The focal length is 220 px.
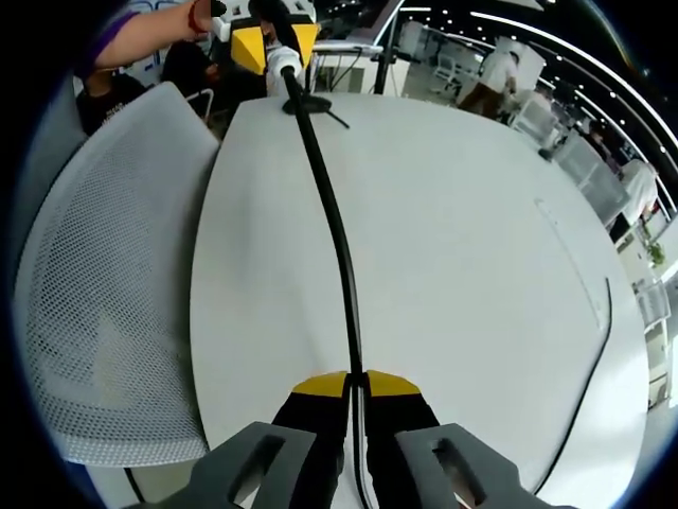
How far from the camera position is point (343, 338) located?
0.171m

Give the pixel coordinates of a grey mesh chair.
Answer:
[96, 276]

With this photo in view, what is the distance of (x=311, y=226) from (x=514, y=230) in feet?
0.949

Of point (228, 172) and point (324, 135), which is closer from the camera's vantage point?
point (228, 172)

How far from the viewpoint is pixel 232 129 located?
331mm

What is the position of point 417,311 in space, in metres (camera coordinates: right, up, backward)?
(0.062, -0.041, -0.189)

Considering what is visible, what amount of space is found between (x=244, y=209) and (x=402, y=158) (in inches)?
9.43

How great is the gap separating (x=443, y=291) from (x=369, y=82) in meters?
2.019

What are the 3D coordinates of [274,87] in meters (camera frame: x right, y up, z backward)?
(-0.561, 1.357, -1.265)

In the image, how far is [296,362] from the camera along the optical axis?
15.6cm

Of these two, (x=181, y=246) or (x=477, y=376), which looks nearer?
(x=477, y=376)

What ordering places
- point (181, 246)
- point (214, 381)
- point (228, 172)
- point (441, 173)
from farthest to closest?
point (441, 173) > point (228, 172) > point (181, 246) > point (214, 381)

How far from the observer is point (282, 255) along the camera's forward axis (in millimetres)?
203

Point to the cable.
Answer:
(331, 212)

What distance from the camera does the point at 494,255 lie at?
9.29 inches

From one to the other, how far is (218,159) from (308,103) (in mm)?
215

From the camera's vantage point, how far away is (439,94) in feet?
10.458

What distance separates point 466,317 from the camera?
0.190 metres

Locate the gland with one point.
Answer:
(283, 59)

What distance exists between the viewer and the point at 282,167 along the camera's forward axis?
0.893 ft
